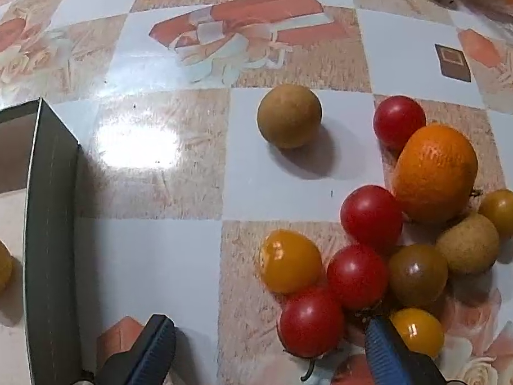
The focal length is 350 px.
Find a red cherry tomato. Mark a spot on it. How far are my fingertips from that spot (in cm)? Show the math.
Where the fingertips would meet: at (268, 319), depth ≈ 13.1 cm
Red cherry tomato: at (311, 322), depth ≈ 10.5 cm
Forward = object depth − fingertip depth = 10.5 − 13.1 = -2.6 cm
Right of the fingertips ≈ 1.3 cm
Down from the fingertips ≈ -0.6 cm
Total distance = √(forward² + right² + down²) = √((-2.6)² + 1.3² + (-0.6)²) = 3.0 cm
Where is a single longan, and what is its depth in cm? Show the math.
Position in the image: (289, 116)
Edge pixels: (257, 117), (322, 117)
Size in pixels = 322 − 257 = 65 px
True size ≈ 2.5 cm
Depth = focal length × true size ÷ size in pixels = 350 × 2.5 ÷ 65 = 13.5 cm
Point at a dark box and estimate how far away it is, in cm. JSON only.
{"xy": [53, 206], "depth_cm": 11.5}
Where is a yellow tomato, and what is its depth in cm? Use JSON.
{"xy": [417, 331], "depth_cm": 10.5}
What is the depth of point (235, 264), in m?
0.129
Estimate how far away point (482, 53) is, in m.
0.162
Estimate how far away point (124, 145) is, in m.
0.142
